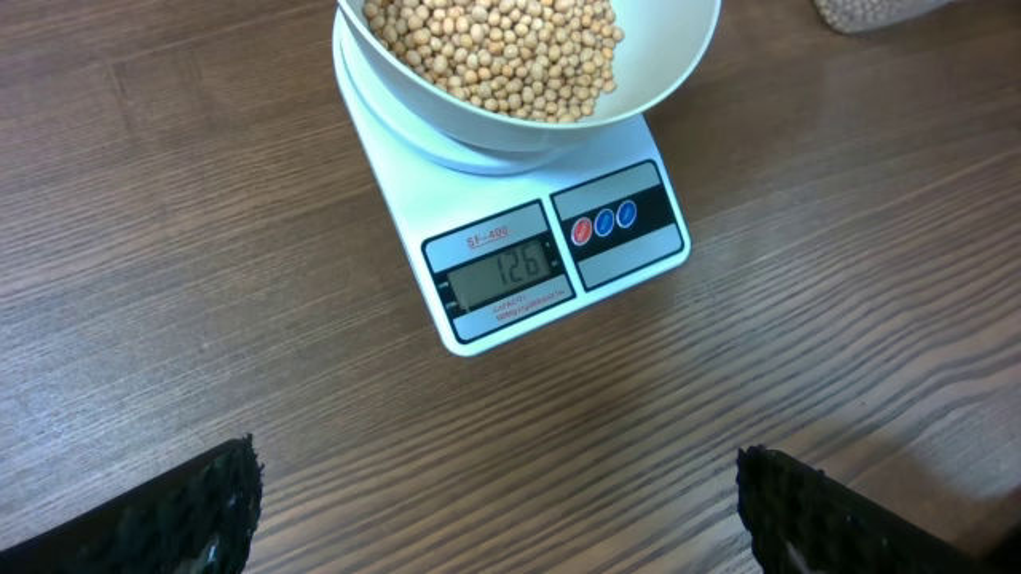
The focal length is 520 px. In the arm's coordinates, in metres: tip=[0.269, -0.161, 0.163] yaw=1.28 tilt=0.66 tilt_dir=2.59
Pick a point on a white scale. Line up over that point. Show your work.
White scale: at (536, 231)
Where the gripper would land: (439, 414)
Error right in the picture ≈ 0.045 m
Error up in the picture ≈ 0.094 m
Picture right, in the arm's axes = (cos(yaw), sin(yaw)) = (cos(1.28), sin(1.28)) = (0.287, 0.958)
Picture up, in the arm's axes = (-sin(yaw), cos(yaw)) = (-0.958, 0.287)
Move = error right · picture right + error up · picture up = 0.045 · (0.287, 0.958) + 0.094 · (-0.958, 0.287) = (-0.077, 0.070) m
Goal = tip + move = (0.269, -0.161) + (-0.077, 0.070) = (0.192, -0.091) m
Distance to move = √((-0.077)² + 0.070²) = 0.104 m
Lined up before the move (within 0.02 m)? 0.104 ≥ 0.02, so no
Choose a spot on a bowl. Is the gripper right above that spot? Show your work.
Bowl: at (667, 26)
Where the gripper would land: (439, 414)
Error right in the picture ≈ 0.092 m
Error up in the picture ≈ 0.181 m
Picture right, in the arm's axes = (cos(yaw), sin(yaw)) = (cos(1.28), sin(1.28)) = (0.287, 0.958)
Picture up, in the arm's axes = (-sin(yaw), cos(yaw)) = (-0.958, 0.287)
Move = error right · picture right + error up · picture up = 0.092 · (0.287, 0.958) + 0.181 · (-0.958, 0.287) = (-0.147, 0.140) m
Goal = tip + move = (0.269, -0.161) + (-0.147, 0.140) = (0.122, -0.021) m
Distance to move = √((-0.147)² + 0.140²) = 0.203 m
Lined up (within 0.02 m)? 0.203 ≥ 0.02, so no
